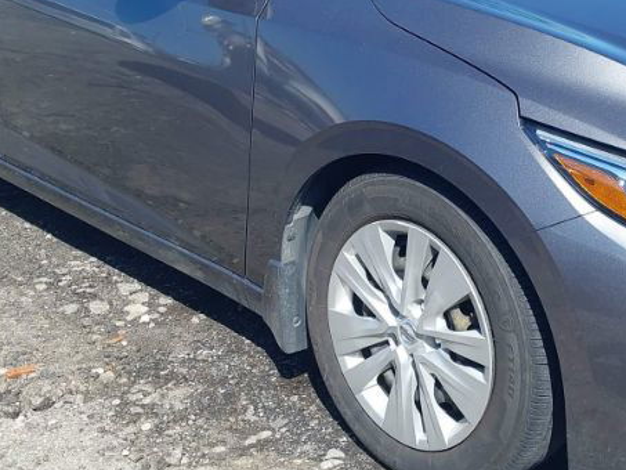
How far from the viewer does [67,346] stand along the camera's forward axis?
3.50 m

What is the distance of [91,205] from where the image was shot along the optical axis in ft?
11.6

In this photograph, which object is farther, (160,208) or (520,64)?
(160,208)

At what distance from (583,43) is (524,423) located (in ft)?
2.64

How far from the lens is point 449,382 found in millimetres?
2541

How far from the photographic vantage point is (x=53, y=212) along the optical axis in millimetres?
4515

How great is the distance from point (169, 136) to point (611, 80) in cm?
129

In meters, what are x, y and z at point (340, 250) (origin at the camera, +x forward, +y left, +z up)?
(2.72, -0.07, -0.04)

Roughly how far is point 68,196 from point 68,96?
13.8 inches

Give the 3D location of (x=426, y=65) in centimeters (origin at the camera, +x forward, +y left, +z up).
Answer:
(246, -24, 36)

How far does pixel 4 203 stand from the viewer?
15.1ft

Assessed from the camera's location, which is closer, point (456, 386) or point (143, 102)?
point (456, 386)

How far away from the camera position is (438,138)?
2.37m

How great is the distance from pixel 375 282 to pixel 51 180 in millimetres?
1417

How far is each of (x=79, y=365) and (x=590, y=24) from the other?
1753 millimetres

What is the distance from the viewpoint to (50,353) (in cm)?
347

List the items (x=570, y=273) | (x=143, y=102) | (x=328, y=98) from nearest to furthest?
1. (x=570, y=273)
2. (x=328, y=98)
3. (x=143, y=102)

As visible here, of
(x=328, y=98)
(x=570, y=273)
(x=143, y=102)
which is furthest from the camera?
(x=143, y=102)

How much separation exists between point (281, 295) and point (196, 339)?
25.9 inches

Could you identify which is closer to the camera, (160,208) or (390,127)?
(390,127)

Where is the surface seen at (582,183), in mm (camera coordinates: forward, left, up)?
(2190, -520, 98)

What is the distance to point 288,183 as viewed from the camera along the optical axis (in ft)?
9.11

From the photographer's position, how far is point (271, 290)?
115 inches
